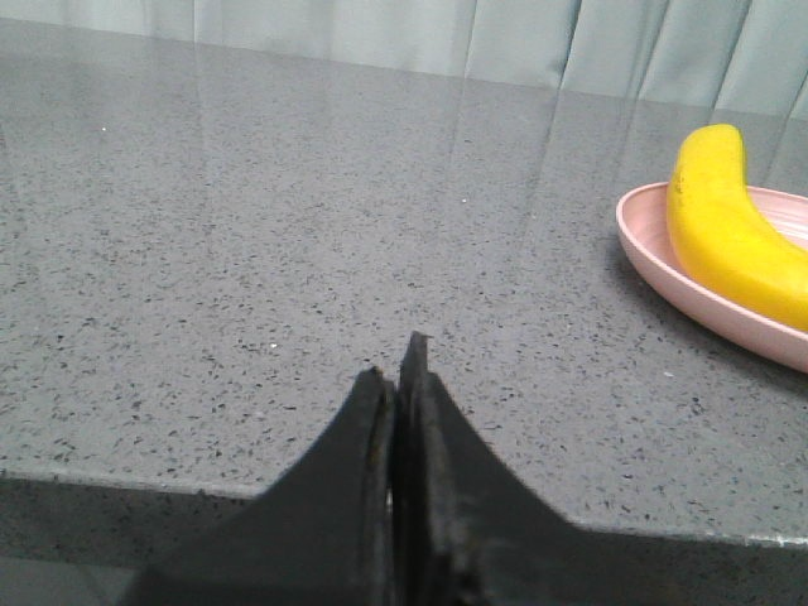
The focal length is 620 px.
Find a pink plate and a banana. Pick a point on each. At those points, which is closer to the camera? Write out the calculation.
Pink plate: pixel (766, 337), depth ~ 23.9 cm
Banana: pixel (727, 246), depth ~ 27.5 cm
Comparison: 23.9 < 27.5
Closer to the camera: pink plate
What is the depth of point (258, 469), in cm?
18.2
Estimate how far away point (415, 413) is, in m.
0.105
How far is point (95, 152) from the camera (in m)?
0.388
